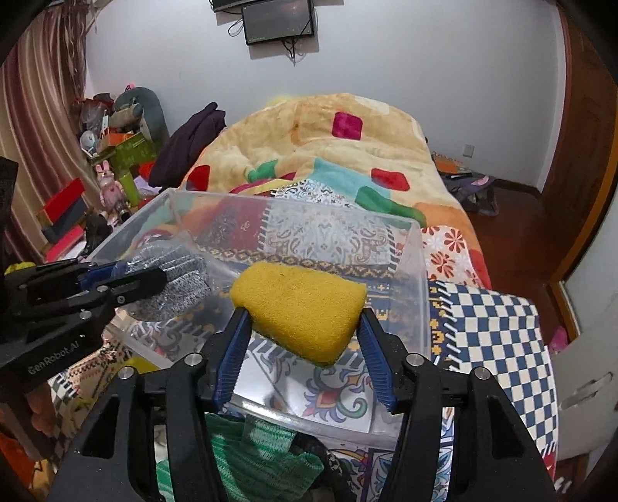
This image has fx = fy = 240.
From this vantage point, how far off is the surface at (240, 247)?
9.9in
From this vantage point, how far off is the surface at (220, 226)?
9.4in
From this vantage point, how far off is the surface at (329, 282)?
4.3in
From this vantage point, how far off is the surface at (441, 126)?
46.6in
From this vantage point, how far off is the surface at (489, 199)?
42.8in
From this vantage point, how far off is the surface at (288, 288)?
4.3in
